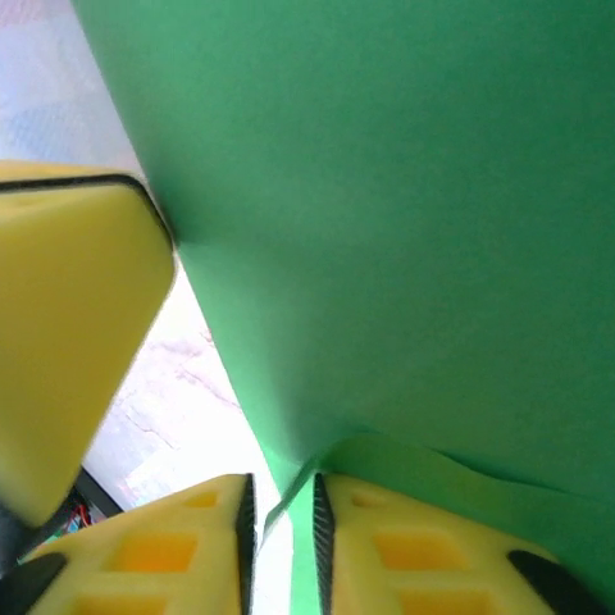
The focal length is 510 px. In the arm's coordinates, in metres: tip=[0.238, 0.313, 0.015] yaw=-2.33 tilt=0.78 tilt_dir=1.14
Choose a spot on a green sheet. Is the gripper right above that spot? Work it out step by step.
Green sheet: pixel (427, 199)
Spot straight below the gripper: (303, 480)
Error right in the image ~ 0.014 m
Error up in the image ~ 0.063 m
Image right, in the arm's axes = (cos(yaw), sin(yaw)) = (cos(-2.33), sin(-2.33)) = (-0.688, -0.725)
Image up, in the arm's axes = (-sin(yaw), cos(yaw)) = (0.725, -0.688)
Move = error right * image right + error up * image up = 0.014 * (-0.688, -0.725) + 0.063 * (0.725, -0.688) = (0.036, -0.053) m
New position = tip + move = (0.238, 0.313) + (0.036, -0.053) = (0.274, 0.260) m
Length of the move = sqrt(0.036**2 + (-0.053)**2) = 0.064 m
Lined up (within 0.02 m)? 0.064 >= 0.02, so no
